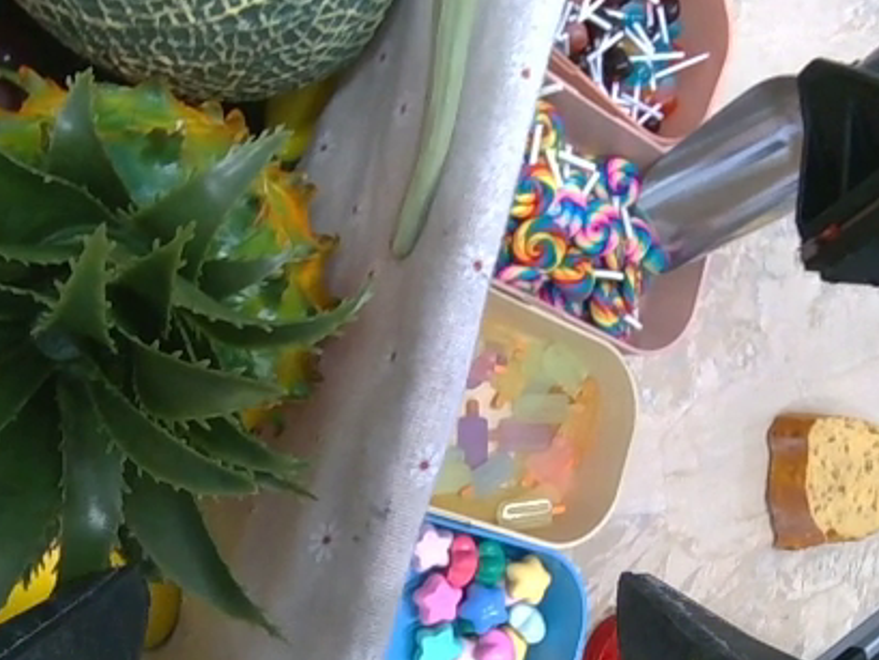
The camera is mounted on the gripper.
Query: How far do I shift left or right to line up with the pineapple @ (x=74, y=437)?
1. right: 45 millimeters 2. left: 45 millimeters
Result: 2
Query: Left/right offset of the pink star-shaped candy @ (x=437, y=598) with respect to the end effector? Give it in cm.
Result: Right: 1.5 centimeters
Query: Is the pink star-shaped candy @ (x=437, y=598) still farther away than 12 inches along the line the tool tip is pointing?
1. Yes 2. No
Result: 2
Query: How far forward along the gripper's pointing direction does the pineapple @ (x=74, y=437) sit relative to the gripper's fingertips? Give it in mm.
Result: 6 millimeters
